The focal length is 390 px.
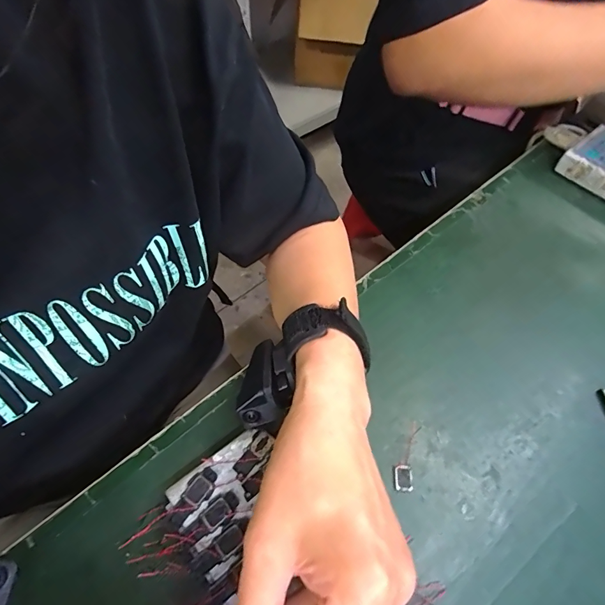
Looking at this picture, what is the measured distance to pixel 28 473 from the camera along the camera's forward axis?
0.308 m

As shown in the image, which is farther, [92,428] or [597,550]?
[92,428]

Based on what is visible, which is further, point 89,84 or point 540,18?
point 540,18

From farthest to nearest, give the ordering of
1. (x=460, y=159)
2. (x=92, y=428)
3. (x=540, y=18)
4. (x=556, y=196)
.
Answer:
(x=460, y=159) > (x=556, y=196) > (x=540, y=18) > (x=92, y=428)

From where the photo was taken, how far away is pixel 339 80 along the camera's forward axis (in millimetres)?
1306

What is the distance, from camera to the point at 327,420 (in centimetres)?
19.3

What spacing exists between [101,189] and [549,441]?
36.3 centimetres

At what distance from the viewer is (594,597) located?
0.248 m

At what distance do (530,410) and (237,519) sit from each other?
242mm

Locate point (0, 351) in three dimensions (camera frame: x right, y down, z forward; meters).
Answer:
(-0.185, 0.030, 0.236)

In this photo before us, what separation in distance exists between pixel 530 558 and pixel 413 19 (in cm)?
51.9

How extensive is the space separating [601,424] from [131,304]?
0.374m

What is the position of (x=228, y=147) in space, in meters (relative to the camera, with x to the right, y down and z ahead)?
(-0.048, -0.100, 0.248)

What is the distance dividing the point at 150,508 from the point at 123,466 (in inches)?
1.44

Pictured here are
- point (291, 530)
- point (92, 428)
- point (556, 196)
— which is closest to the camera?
point (291, 530)

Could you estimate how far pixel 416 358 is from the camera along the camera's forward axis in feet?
1.107

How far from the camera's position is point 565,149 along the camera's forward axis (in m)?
0.471

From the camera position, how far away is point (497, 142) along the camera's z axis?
0.601 metres

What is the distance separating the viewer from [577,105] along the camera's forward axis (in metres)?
0.595

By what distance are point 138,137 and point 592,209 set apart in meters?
0.484

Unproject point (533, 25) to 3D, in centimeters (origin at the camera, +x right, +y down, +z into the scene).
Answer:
(22.6, -27.0, 37.6)

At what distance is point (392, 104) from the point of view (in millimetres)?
623

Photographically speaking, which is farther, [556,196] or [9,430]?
[556,196]
